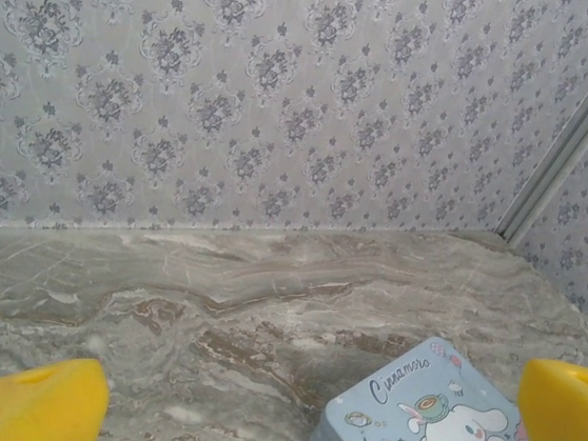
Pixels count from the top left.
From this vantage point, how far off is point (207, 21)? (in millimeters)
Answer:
446
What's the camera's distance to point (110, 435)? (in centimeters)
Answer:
33.6
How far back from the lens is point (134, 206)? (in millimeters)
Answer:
550
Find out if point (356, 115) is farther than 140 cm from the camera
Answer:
no
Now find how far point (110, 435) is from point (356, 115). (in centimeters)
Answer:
47.2
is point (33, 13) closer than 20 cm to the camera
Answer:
no
